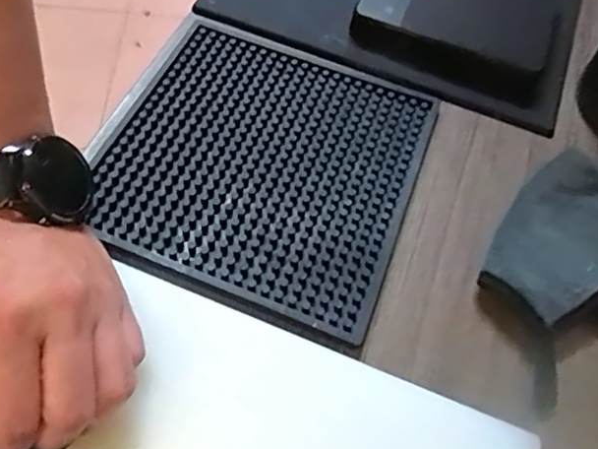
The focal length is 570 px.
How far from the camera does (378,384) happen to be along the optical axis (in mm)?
296

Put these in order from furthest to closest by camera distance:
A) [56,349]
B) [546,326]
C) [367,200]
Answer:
1. [367,200]
2. [546,326]
3. [56,349]

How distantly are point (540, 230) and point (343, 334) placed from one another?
143 millimetres

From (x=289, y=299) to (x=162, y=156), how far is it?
131mm

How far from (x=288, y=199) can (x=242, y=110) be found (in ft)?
0.26

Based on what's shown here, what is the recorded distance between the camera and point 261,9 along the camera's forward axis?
46.8 centimetres

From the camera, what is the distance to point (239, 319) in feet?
1.01

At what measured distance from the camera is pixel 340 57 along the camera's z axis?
432 millimetres

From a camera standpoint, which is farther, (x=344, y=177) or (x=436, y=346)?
(x=344, y=177)

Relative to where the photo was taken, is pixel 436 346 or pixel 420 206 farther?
pixel 420 206

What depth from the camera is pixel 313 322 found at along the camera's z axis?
0.32m

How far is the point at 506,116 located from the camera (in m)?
0.42

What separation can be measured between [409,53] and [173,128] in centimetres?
18.5

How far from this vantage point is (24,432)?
0.754ft

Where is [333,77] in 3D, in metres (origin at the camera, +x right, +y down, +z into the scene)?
(0.026, -0.110, 0.419)

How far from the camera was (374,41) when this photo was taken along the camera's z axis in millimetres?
431

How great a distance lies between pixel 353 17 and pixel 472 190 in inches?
6.46

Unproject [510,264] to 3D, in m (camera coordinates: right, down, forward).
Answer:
(0.125, 0.023, 0.339)

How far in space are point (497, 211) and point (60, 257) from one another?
26.5 cm

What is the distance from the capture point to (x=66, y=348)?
23.6cm

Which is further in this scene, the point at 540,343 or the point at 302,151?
the point at 302,151

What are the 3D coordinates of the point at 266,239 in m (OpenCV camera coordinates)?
(-0.020, 0.009, 0.349)

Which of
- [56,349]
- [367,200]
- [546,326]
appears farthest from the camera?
[367,200]
